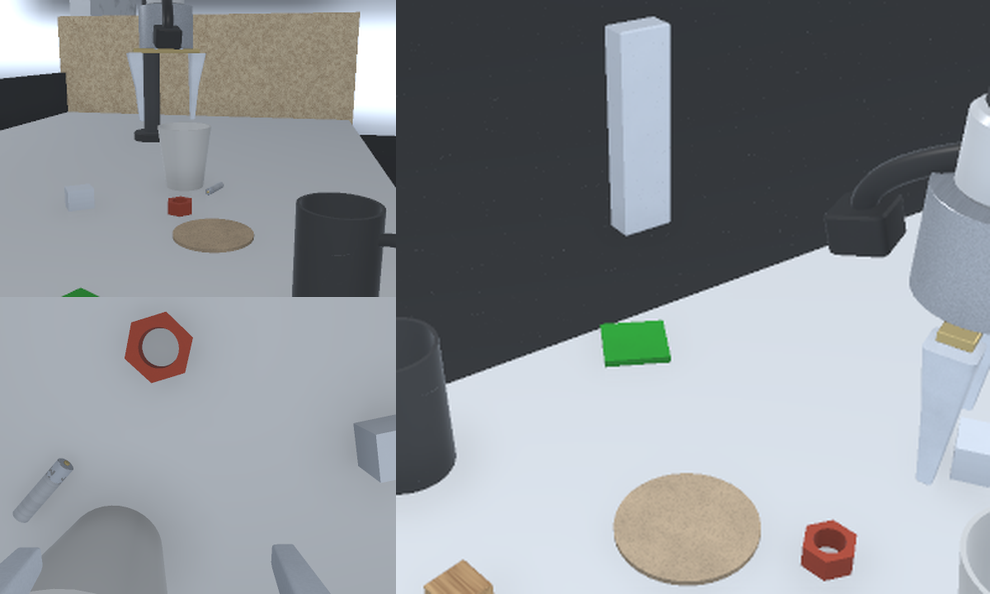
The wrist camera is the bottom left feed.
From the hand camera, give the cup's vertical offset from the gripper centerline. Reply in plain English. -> Nudge it 1.2 inches down.
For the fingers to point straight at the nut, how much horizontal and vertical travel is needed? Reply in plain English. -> Go 0.7 inches to the left and 2.1 inches up.
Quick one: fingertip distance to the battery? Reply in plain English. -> My estimate: 5.3 inches.
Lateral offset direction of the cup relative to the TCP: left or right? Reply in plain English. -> From what I can see, left.
